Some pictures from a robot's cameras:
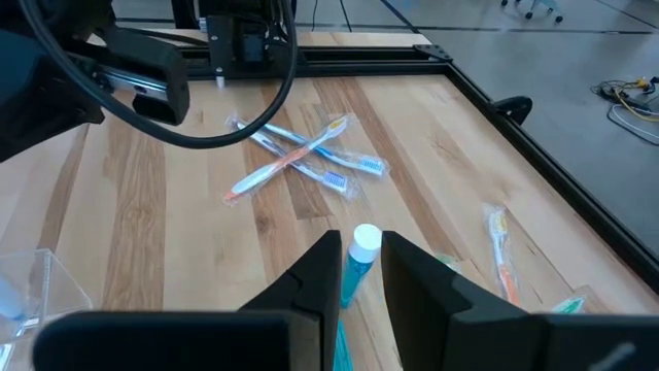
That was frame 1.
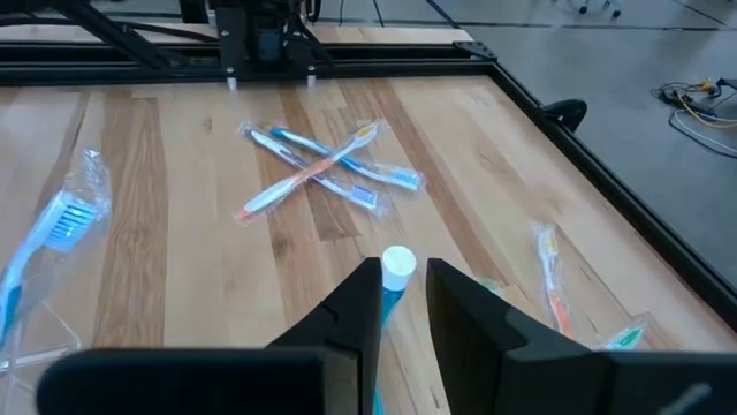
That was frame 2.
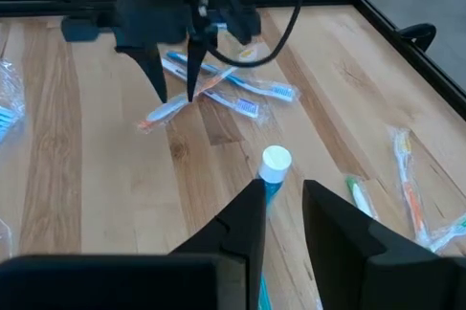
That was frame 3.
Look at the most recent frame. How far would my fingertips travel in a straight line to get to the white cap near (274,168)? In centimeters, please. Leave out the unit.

12.1

